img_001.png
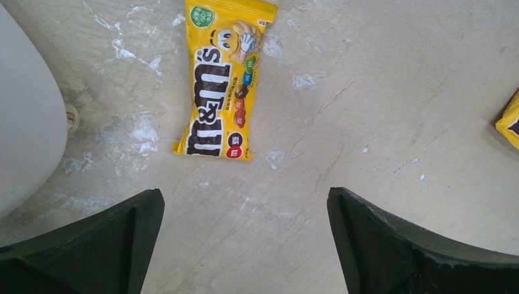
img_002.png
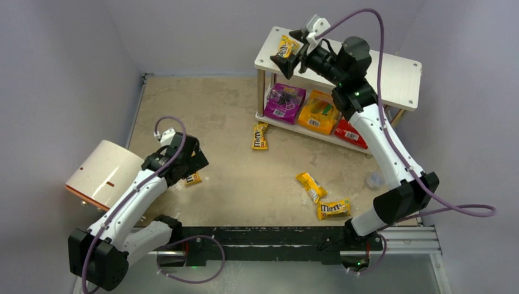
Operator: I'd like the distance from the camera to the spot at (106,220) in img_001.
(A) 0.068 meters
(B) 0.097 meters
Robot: B
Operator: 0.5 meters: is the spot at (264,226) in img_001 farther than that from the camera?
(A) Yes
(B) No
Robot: B
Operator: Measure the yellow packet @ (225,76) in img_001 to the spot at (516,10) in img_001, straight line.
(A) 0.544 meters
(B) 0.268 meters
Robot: B
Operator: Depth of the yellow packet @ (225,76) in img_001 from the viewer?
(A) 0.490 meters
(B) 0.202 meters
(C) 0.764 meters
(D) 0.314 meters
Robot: B
